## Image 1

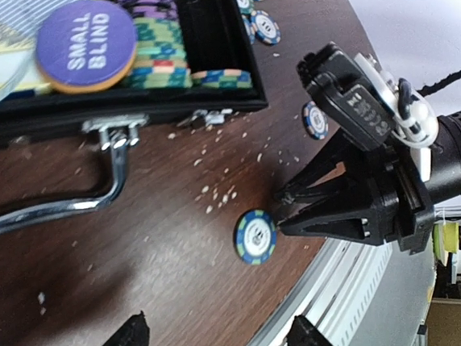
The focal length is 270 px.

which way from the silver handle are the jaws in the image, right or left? right
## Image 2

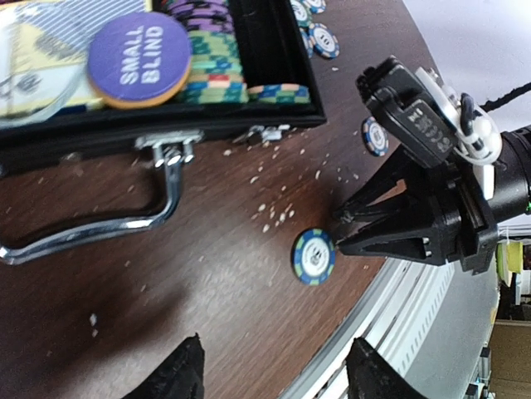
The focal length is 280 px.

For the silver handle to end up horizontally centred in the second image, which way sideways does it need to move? right
